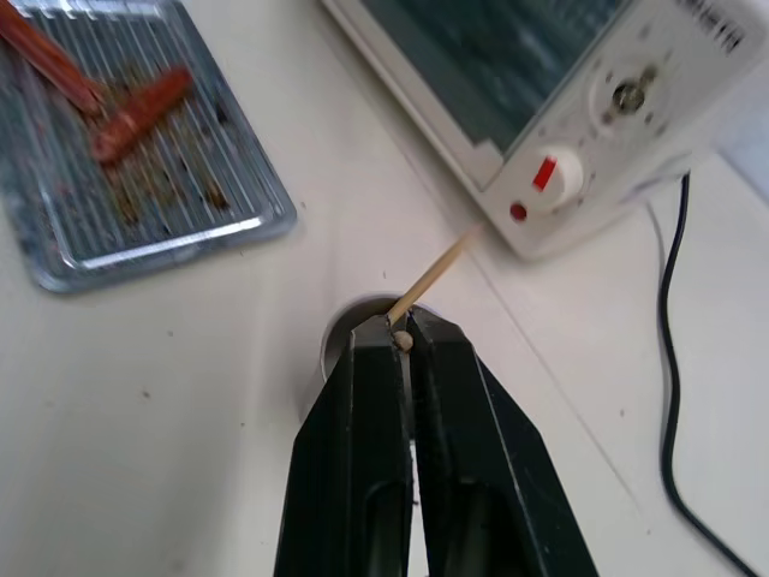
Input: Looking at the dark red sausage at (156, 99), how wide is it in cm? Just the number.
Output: 2.1
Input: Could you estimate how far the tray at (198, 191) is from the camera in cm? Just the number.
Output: 29.9
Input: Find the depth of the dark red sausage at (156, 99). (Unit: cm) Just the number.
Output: 30.6
